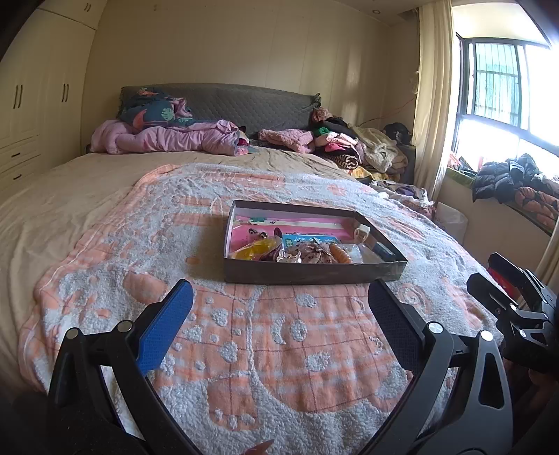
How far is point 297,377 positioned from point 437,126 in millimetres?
2072

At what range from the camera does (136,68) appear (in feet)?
5.04

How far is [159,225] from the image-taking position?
0.38m

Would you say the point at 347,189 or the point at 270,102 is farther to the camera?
the point at 270,102

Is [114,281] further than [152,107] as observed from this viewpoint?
No

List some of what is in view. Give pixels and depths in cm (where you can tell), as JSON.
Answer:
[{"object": "nubbly towelling blanket", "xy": [279, 350], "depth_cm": 20.0}, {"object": "shallow dark tray", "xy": [314, 275], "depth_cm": 29.3}, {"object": "smooth beige sheet", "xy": [70, 189]}]

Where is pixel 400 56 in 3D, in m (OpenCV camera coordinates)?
(1.451, -1.987, 1.669)

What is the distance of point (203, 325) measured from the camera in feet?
0.68

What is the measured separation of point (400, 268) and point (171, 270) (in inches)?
14.17

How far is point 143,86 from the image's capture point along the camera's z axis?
5.432 ft

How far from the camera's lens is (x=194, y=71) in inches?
69.20

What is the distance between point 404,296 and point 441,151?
5.829 ft

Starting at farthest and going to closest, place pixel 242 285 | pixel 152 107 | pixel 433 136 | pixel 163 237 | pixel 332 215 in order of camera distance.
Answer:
pixel 433 136 > pixel 152 107 > pixel 332 215 > pixel 163 237 > pixel 242 285

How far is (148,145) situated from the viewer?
3.767 ft

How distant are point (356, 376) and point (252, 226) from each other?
33.2 cm

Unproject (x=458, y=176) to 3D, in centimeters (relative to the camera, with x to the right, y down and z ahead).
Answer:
(155.7, -40.6, 135.0)

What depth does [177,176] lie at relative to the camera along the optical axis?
0.69 metres

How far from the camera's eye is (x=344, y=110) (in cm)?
226.9
